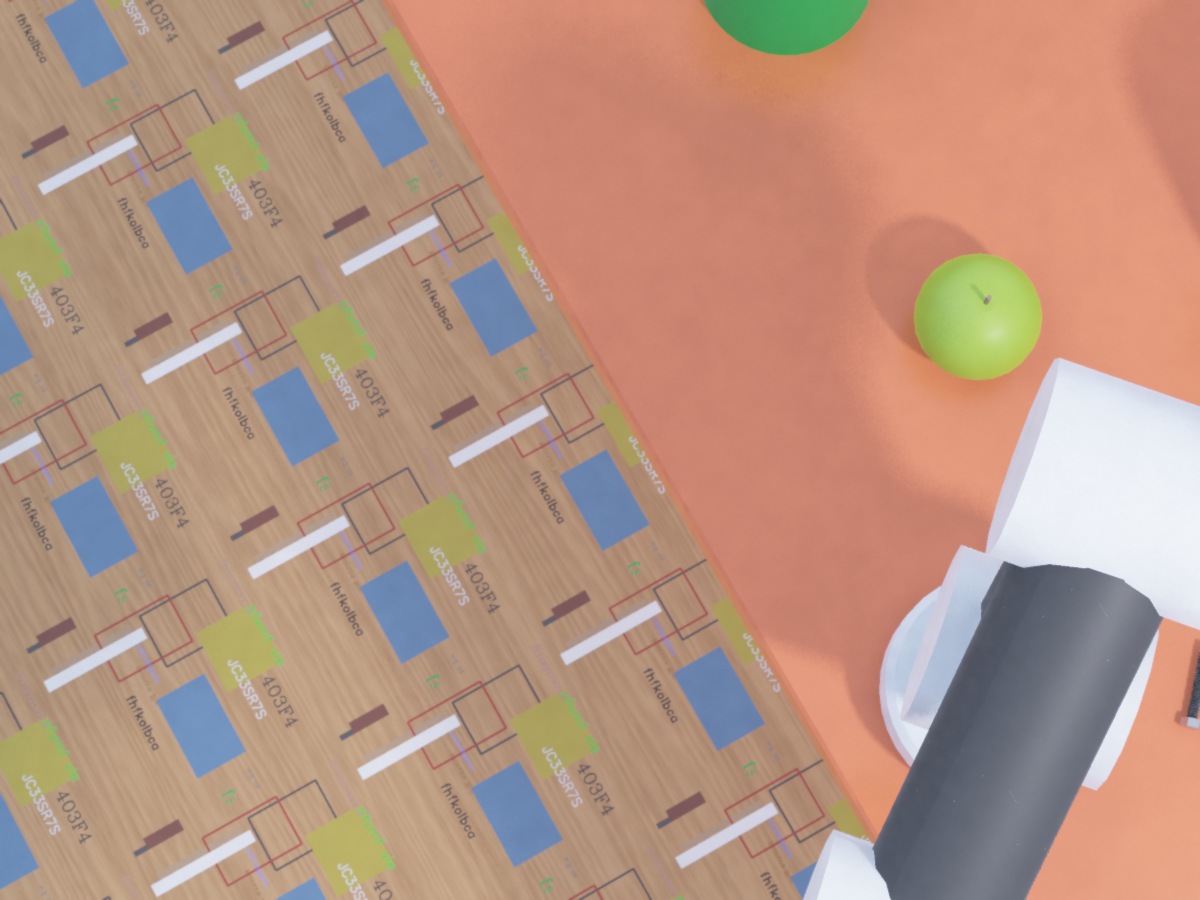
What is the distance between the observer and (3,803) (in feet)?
6.123

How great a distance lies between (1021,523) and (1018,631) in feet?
0.151

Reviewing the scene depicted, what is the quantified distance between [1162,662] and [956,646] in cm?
19.6

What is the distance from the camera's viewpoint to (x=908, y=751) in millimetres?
1221

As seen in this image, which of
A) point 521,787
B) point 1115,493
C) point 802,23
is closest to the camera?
point 1115,493

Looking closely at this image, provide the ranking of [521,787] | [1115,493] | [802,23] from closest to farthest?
[1115,493] → [802,23] → [521,787]

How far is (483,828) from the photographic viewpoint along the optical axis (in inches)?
73.32

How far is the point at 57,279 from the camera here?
6.368ft

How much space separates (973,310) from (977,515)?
0.350 ft

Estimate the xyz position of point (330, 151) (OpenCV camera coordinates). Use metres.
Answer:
(-0.205, -0.227, 1.960)

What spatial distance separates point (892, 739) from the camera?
124.7 centimetres

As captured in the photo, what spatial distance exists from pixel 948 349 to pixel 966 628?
0.607ft

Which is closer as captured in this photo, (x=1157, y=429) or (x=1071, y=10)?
(x=1157, y=429)

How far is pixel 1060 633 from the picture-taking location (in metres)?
0.993

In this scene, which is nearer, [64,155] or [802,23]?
[802,23]

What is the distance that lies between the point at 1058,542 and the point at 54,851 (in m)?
1.075

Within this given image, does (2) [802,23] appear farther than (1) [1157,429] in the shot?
Yes

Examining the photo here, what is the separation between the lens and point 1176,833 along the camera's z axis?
4.082 feet

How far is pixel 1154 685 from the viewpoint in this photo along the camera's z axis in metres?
1.258

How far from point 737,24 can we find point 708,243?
0.111 meters

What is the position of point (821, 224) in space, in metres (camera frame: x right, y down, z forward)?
(0.112, -0.114, 1.303)

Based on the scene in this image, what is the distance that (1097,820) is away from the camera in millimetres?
1245

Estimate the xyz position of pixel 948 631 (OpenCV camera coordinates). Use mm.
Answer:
(150, 78, 1109)
